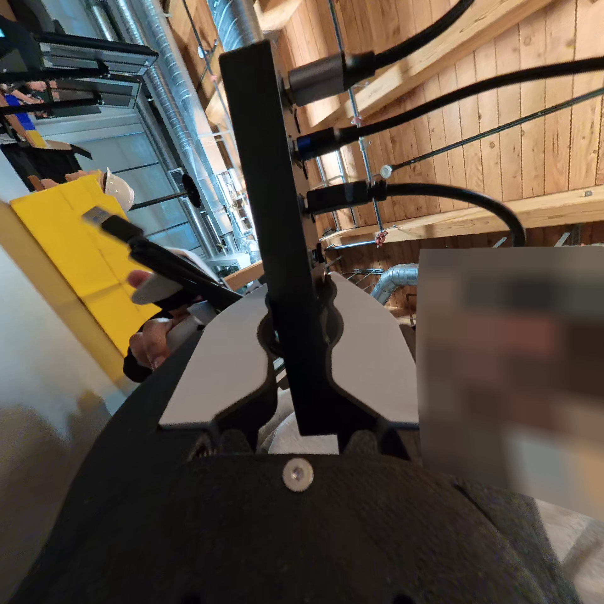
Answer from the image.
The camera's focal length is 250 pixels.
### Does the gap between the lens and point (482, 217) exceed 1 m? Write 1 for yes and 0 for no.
1

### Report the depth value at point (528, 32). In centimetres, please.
162.2 cm

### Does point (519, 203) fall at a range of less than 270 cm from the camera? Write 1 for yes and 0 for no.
1

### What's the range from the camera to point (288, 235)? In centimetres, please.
10.5 cm

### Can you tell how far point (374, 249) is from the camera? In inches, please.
133.6 in

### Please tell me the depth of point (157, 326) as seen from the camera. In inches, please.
8.8 in

